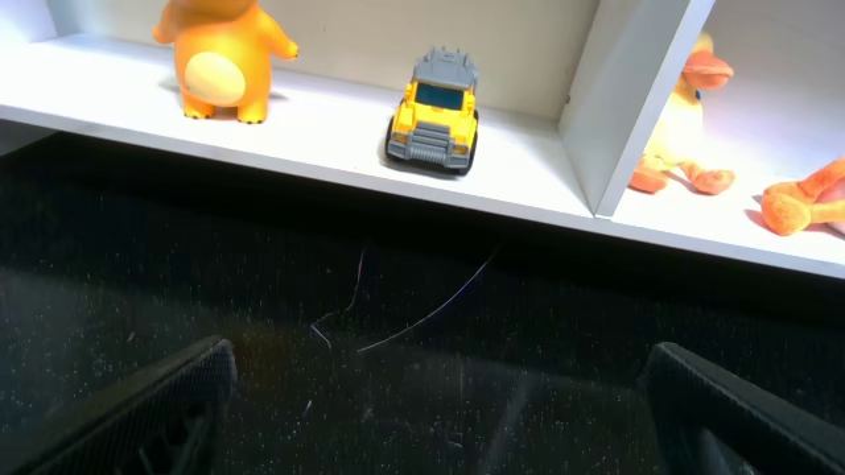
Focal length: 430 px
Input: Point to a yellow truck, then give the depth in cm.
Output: (x=433, y=112), 29 cm
